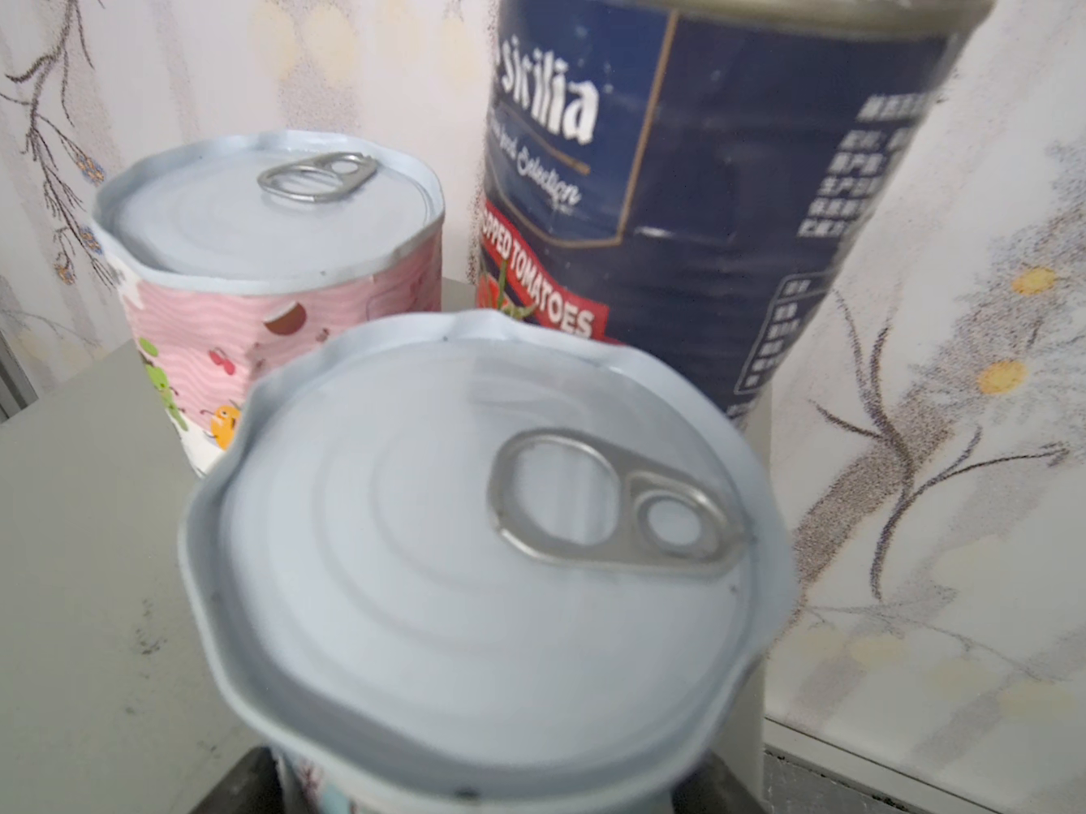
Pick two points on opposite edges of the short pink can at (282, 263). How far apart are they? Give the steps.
Real span ≈ 7.6 cm
Edge pixels: (133, 335), (440, 188)
Span in pixels = √((440 - 133)² + (335 - 188)²) = 340 px
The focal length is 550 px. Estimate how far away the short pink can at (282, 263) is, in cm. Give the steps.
Distance from the camera = focal length · real span / span in pixels = 550 · 7.6 / 340 = 12.3 cm
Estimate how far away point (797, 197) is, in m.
0.075
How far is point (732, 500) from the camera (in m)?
0.073
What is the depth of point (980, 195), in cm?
24.7
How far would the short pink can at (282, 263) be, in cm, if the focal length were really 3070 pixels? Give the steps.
Distance from the camera = focal length · real span / span in pixels = 3070 · 7.6 / 340 = 68.6 cm
